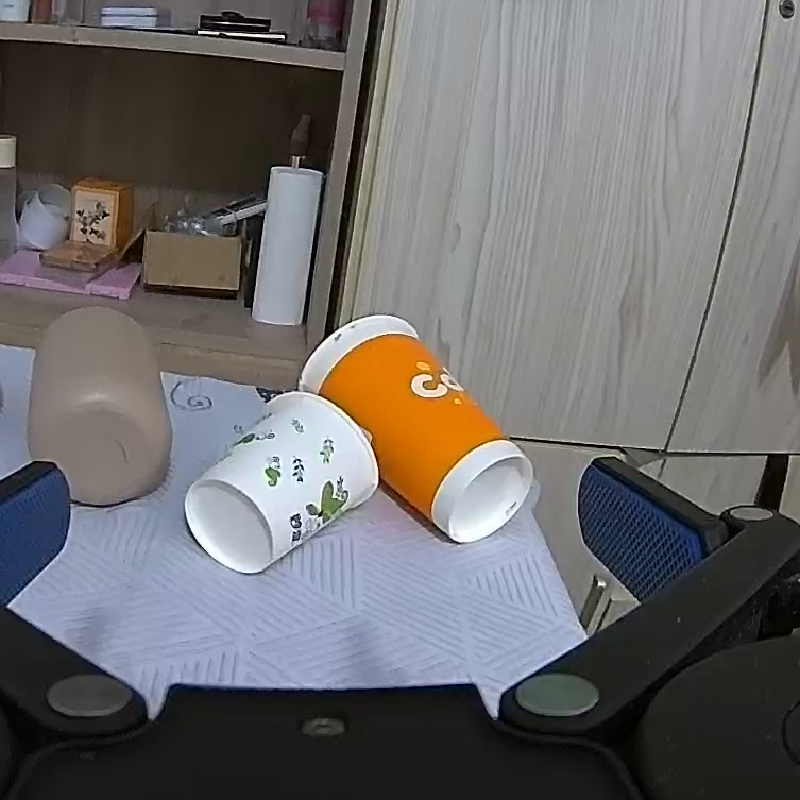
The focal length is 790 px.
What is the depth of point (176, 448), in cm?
46.0
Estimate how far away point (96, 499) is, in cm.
38.1
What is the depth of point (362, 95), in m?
0.784
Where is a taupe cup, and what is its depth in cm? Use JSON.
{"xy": [98, 403], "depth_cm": 37.0}
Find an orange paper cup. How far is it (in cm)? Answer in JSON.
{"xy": [446, 460], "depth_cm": 40.0}
